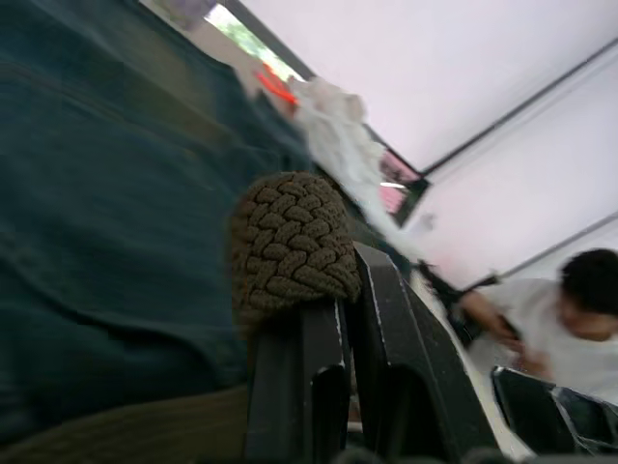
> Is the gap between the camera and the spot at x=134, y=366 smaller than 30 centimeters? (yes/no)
yes
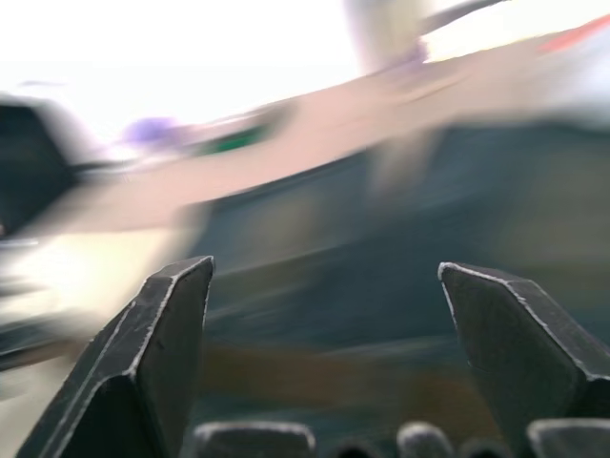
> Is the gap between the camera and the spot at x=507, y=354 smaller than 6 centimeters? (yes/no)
no
